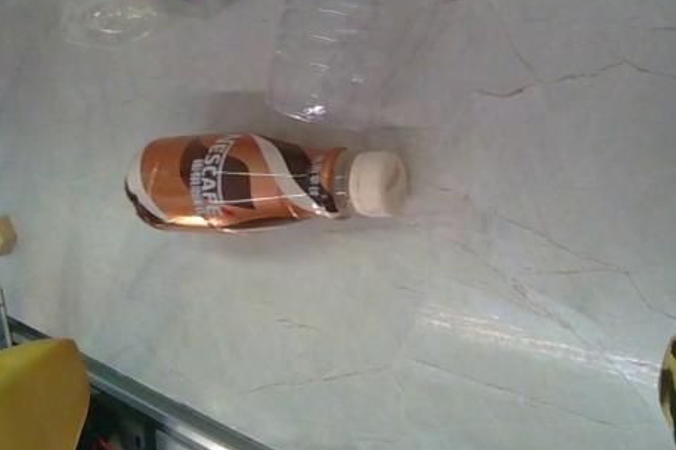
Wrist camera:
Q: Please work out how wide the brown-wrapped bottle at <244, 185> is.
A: 4.6 cm
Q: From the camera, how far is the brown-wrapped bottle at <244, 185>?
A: 29.8 cm
